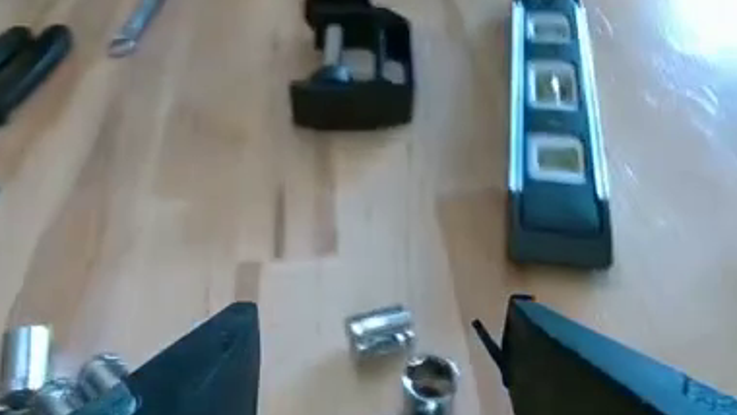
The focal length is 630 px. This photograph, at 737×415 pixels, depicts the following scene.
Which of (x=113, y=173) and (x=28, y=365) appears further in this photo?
(x=113, y=173)

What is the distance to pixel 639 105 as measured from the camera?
334mm

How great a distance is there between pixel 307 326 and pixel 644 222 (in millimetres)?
151

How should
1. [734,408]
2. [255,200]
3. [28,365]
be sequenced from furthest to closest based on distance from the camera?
1. [255,200]
2. [28,365]
3. [734,408]

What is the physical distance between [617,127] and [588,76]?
3.0 cm

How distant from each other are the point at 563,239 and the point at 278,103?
0.554ft

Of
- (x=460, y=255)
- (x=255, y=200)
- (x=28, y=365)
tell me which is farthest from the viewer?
(x=255, y=200)

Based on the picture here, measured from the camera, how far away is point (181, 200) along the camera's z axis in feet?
0.94

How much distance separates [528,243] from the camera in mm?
251

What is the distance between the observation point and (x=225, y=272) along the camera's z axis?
10.01 inches

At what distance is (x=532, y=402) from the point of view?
9.3 cm

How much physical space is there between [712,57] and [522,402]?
33.9cm

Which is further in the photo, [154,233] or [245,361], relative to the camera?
[154,233]

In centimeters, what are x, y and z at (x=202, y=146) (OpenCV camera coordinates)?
(-8.5, -3.1, 31.4)

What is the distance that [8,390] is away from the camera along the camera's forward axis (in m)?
0.20

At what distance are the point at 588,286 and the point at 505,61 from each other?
0.538ft

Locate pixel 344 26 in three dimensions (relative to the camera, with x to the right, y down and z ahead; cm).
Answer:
(-1.4, -10.1, 35.1)

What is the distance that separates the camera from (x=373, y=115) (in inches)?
12.40

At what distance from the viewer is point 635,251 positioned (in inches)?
10.34

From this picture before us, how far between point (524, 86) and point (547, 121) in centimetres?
3.0

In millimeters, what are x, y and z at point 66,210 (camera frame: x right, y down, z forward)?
(-140, 1, 281)

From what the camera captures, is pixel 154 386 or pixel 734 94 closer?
pixel 154 386

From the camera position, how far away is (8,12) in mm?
423
